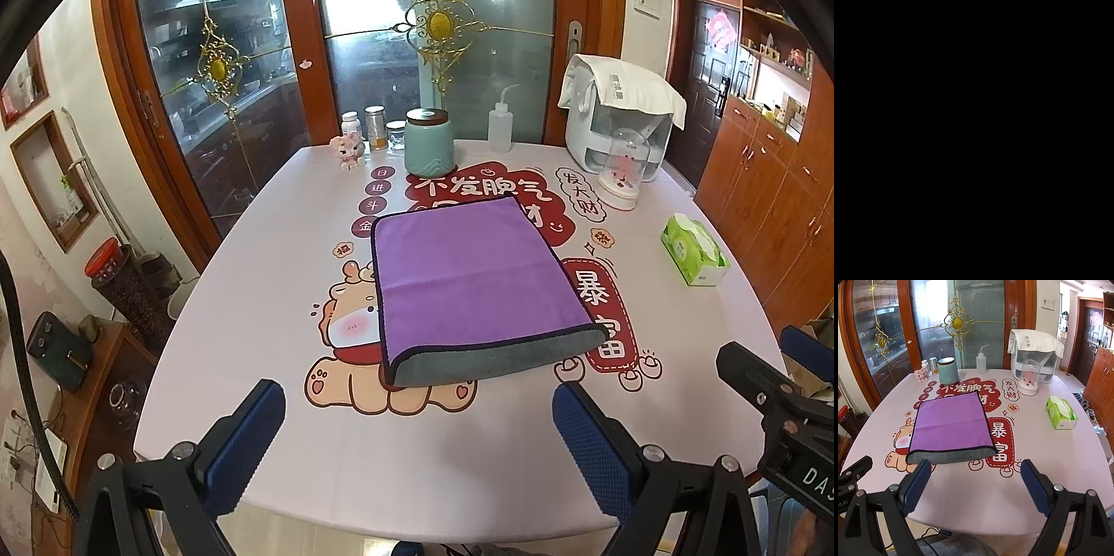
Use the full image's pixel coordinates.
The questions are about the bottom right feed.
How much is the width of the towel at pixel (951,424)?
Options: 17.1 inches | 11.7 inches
11.7 inches
